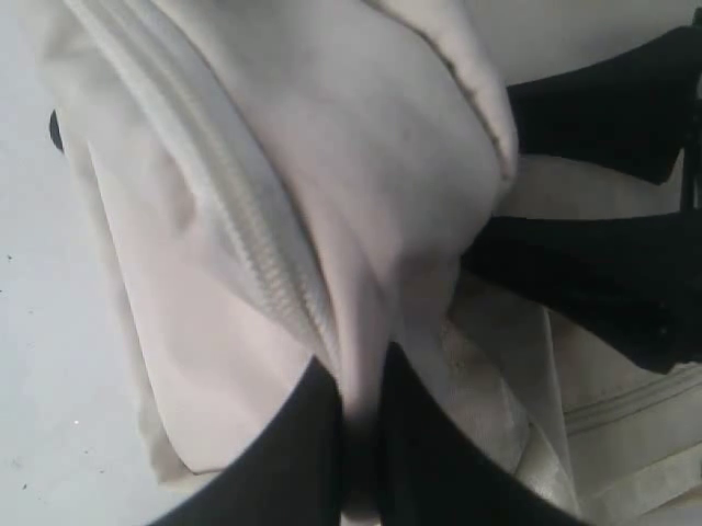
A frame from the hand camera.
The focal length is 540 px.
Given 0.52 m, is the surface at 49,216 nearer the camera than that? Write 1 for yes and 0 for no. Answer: 1
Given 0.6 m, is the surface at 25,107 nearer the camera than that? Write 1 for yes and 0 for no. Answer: 1
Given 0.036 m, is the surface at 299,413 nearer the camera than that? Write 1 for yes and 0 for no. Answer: 0
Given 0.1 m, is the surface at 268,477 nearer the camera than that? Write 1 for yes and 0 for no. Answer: 1
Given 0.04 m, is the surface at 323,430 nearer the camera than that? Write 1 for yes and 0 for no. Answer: 0
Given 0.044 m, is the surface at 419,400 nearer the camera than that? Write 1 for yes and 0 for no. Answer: 0
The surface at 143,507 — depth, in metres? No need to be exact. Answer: 0.25 m
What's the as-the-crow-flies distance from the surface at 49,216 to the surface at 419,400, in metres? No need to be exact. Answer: 0.24 m
